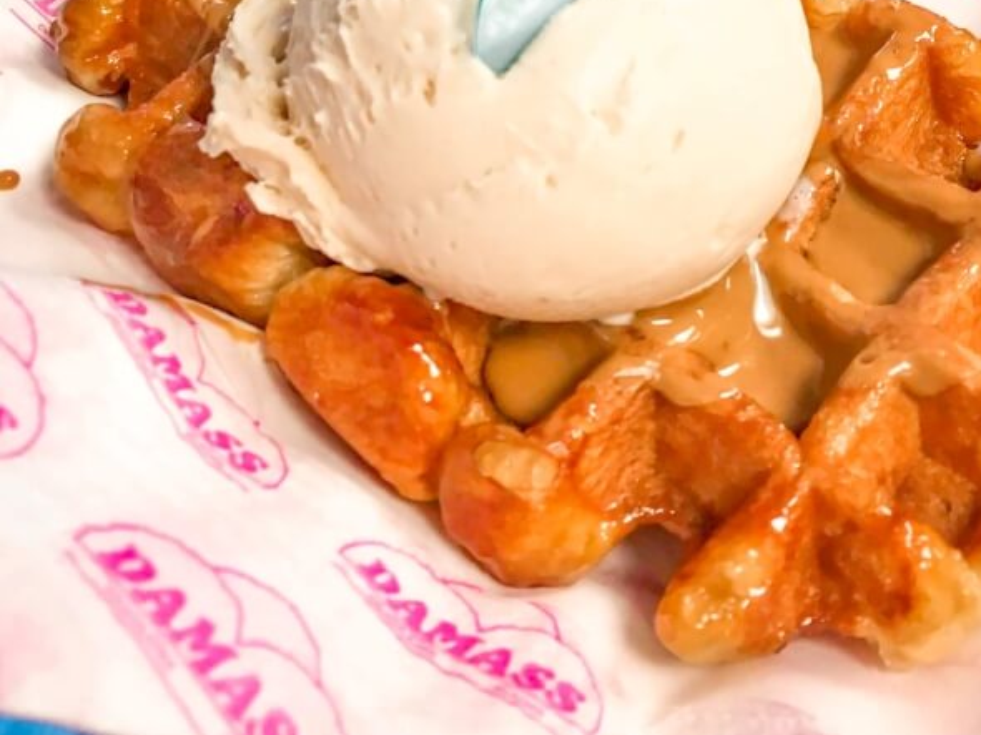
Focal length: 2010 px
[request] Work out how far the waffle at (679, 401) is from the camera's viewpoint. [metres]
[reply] 0.241 metres.
